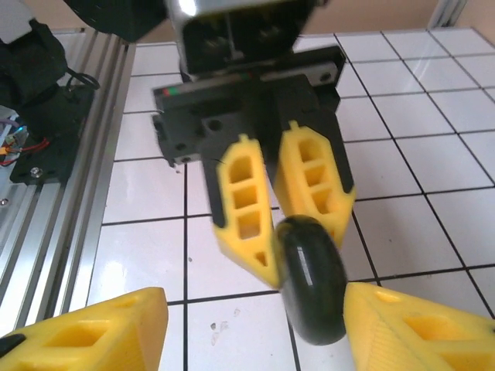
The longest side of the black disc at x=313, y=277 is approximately 4.5 cm.
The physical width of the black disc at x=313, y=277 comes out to 2.4 cm.
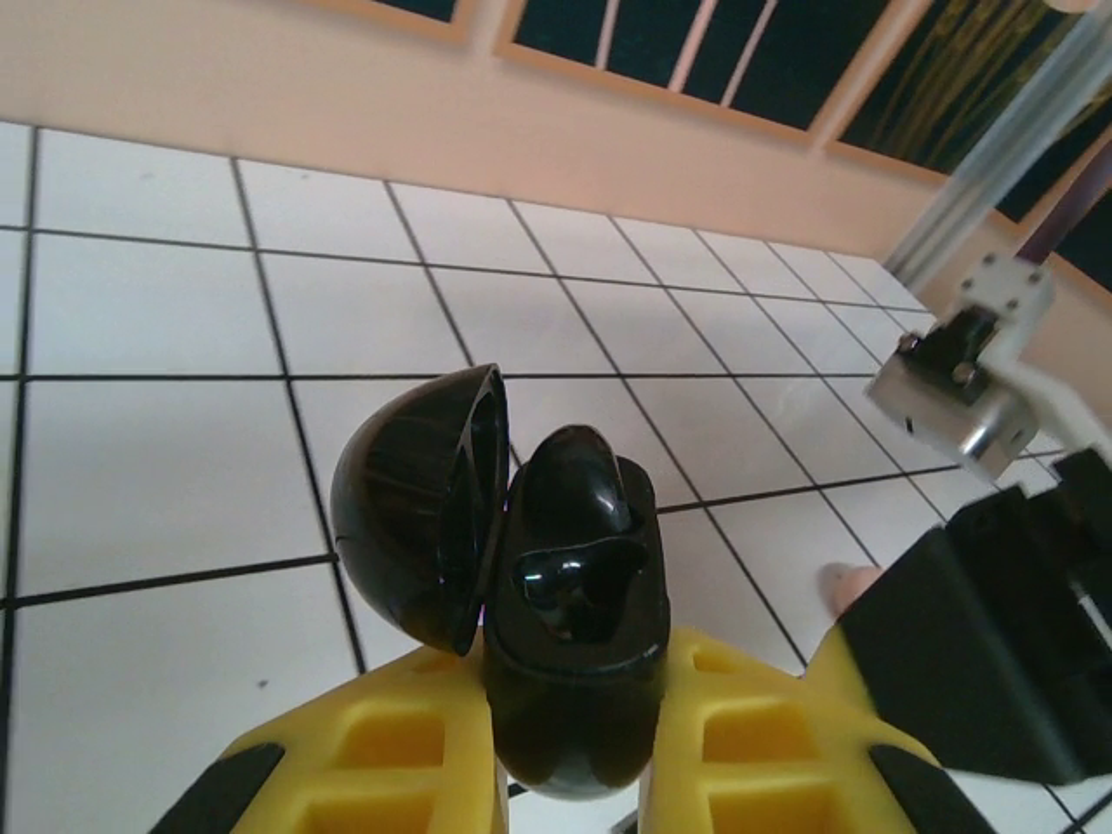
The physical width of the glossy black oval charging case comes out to 4.6 cm.
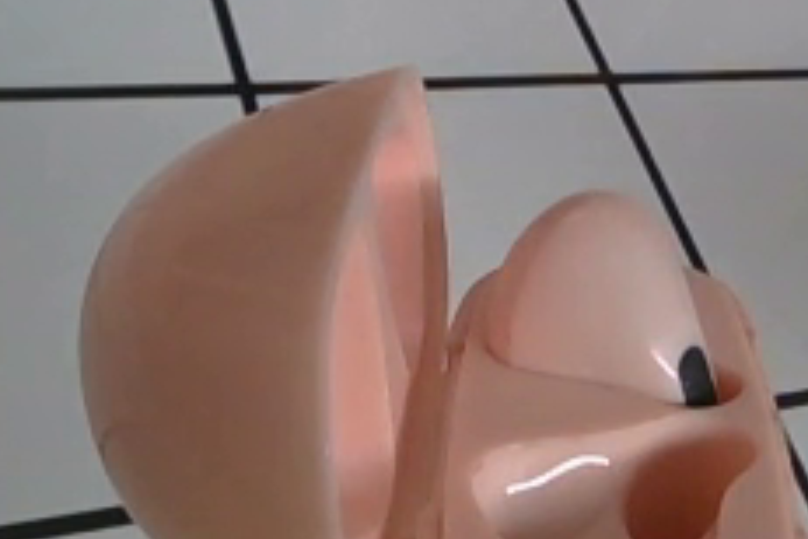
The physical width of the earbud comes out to 1.2 cm.
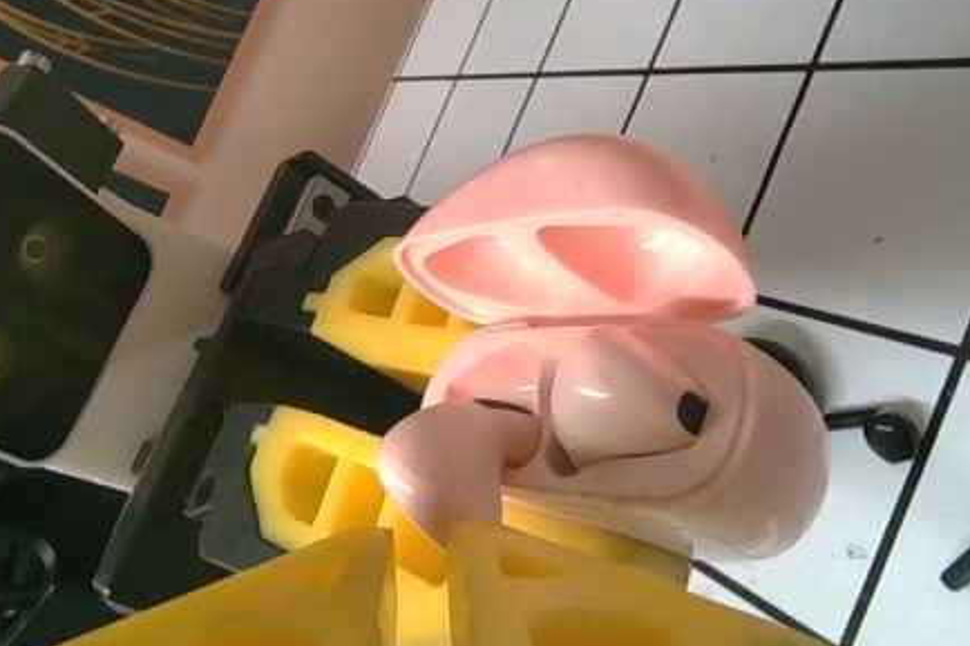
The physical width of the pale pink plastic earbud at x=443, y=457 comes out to 1.3 cm.
